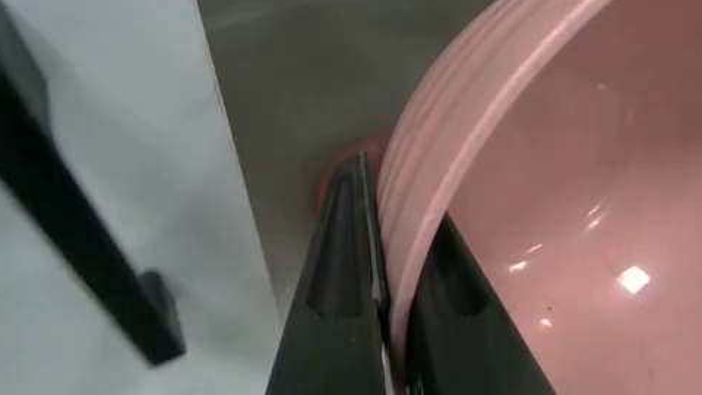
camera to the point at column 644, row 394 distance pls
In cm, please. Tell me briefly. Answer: About 14.4 cm from the camera.
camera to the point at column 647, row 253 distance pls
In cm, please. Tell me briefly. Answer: About 15.3 cm from the camera.
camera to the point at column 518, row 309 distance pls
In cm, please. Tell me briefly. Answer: About 15.5 cm from the camera.
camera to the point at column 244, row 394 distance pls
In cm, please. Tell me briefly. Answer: About 23.4 cm from the camera.
